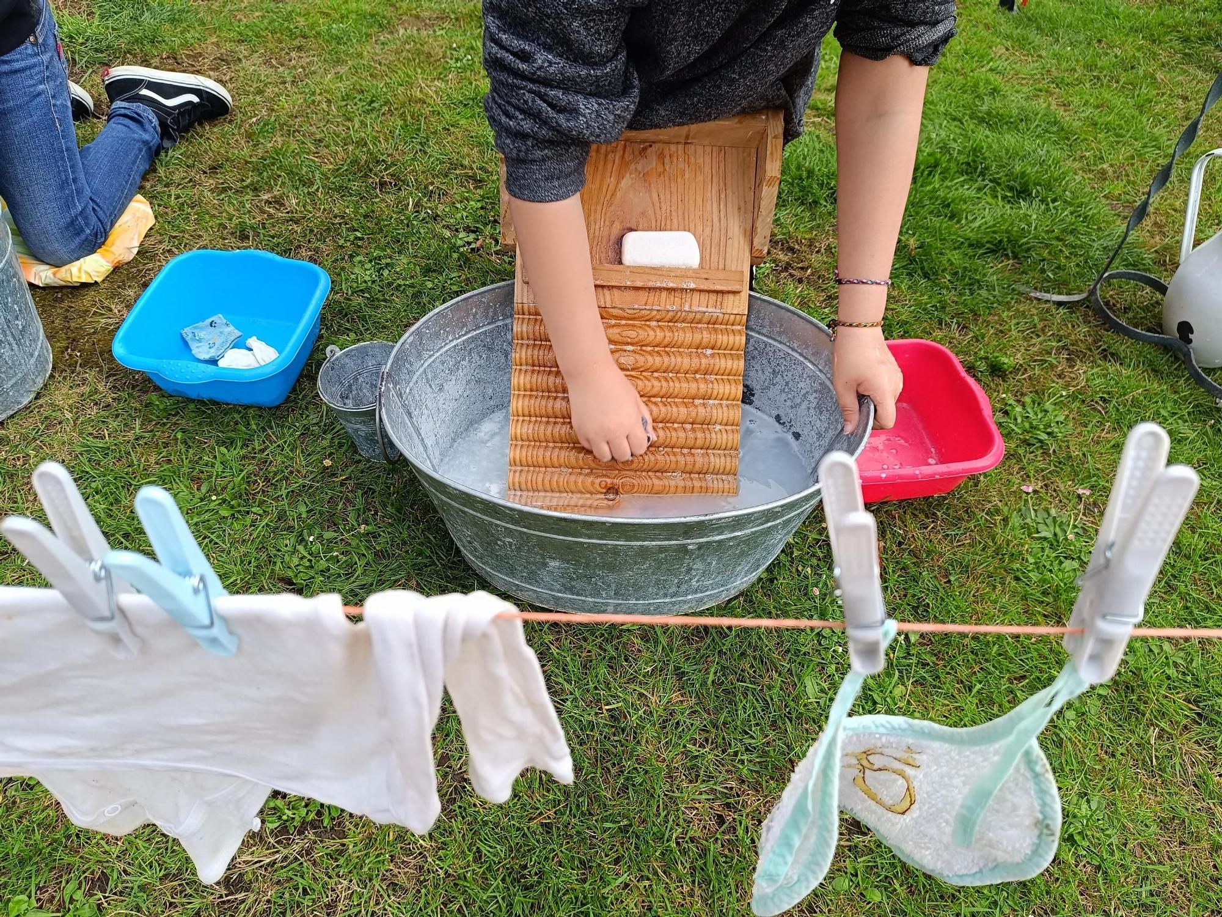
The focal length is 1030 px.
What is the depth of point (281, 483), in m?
1.238
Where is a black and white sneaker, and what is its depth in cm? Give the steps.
Pixel: (168, 96)
Edge pixels: (101, 79), (231, 110)
Size in pixels = √((231 − 101)² + (110 − 79)²) = 134 px
Actual size ≈ 21.5 cm
Distance from the camera = focal length × actual size ÷ size in pixels = 1030 × 21.5 ÷ 134 = 165.3 cm
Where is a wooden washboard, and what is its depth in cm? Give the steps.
Pixel: (655, 313)
Edge pixels: (585, 511), (721, 118)
Size in pixels = √((721 − 585)² + (511 − 118)²) = 416 px
Actual size ≈ 43.9 cm
Distance from the camera = focal length × actual size ÷ size in pixels = 1030 × 43.9 ÷ 416 = 108.7 cm
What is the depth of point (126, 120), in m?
1.589
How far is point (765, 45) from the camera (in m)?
0.907
